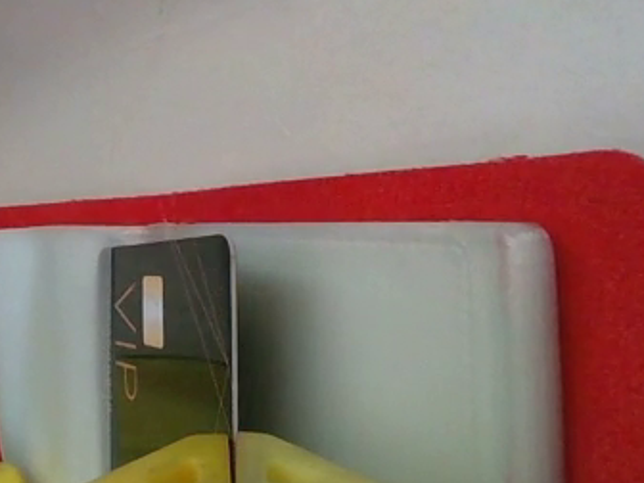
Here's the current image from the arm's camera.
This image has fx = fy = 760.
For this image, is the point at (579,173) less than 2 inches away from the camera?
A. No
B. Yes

A

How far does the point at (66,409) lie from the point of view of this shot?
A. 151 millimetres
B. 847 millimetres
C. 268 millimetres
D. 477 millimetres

A

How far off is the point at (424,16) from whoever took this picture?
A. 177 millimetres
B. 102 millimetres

B

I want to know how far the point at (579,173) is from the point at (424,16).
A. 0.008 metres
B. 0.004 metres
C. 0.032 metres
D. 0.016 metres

C

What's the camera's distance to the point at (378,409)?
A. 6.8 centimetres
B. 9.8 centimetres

B

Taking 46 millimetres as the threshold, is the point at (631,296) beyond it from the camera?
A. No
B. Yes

B

